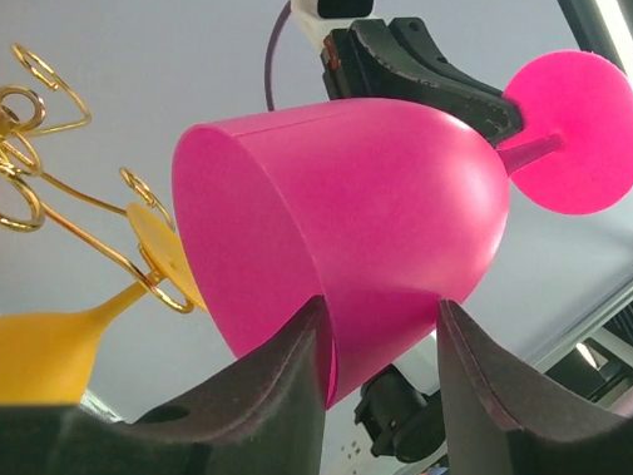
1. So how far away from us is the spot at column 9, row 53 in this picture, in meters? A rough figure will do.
0.77 m
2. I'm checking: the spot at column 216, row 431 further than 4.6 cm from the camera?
yes
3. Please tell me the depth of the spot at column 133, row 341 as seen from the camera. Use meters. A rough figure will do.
0.90 m
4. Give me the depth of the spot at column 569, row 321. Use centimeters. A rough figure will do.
104 cm
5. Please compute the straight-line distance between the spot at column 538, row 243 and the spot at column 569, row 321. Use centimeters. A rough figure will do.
20 cm
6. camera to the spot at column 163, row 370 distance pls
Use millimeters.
924 mm
